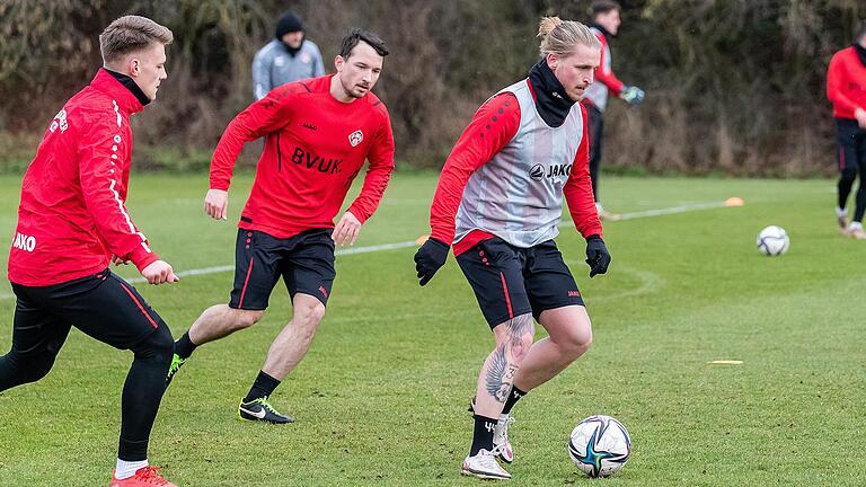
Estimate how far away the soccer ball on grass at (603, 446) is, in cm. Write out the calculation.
Endpoints: (567, 446), (631, 446)
Actual size ≈ 26.3 cm
Size in pixels = 631 - 567 = 64 px
Focal length ≈ 2740 px
Distance = focal length * actual size / size in pixels = 2740 * 26.3 / 64 = 1126.0 cm
